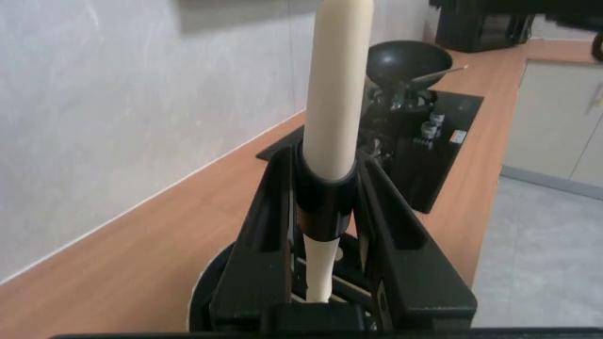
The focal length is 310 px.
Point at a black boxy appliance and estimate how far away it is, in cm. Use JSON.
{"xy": [469, 33], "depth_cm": 156.7}
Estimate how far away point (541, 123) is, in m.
1.711
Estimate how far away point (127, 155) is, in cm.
59.3
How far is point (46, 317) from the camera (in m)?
0.405
